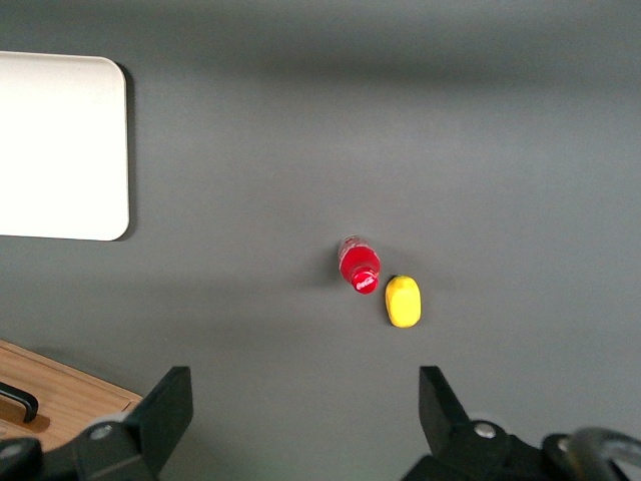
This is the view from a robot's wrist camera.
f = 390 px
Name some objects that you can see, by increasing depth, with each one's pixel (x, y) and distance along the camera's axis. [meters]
1. red bottle: [360, 265], 0.441 m
2. yellow oval object: [403, 295], 0.563 m
3. wooden box: [69, 399], 0.564 m
4. white rectangular tray: [64, 164], 0.577 m

